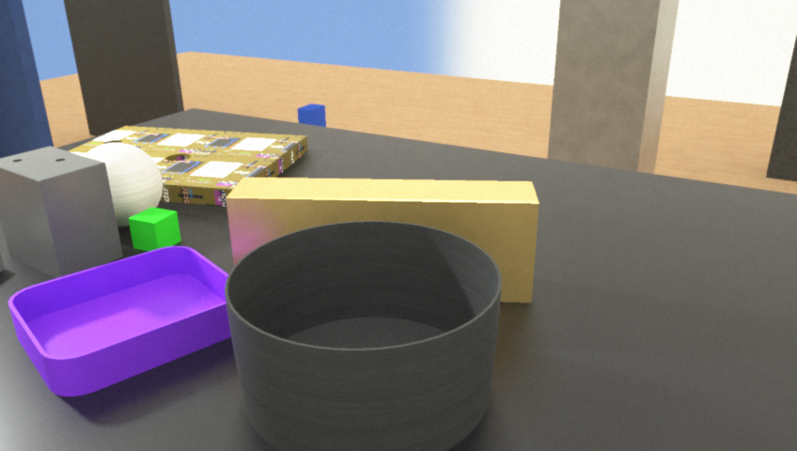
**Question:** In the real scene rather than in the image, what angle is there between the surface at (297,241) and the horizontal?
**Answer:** 89 degrees

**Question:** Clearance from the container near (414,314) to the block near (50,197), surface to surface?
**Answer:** 7 inches

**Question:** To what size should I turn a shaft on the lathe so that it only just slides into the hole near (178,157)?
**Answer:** 1 inch

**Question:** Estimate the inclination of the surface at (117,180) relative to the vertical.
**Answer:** 24 degrees

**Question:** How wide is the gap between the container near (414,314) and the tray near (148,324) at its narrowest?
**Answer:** 1 inch

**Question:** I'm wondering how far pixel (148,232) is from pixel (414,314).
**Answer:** 9 inches

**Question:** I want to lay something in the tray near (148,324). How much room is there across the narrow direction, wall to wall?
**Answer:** 4 inches

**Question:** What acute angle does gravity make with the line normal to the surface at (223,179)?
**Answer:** 0 degrees

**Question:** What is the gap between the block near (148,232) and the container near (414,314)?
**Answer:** 6 inches

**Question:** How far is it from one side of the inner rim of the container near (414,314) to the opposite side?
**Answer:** 5 inches

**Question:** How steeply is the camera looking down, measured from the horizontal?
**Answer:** 23 degrees

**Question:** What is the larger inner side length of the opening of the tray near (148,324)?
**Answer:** 4 inches

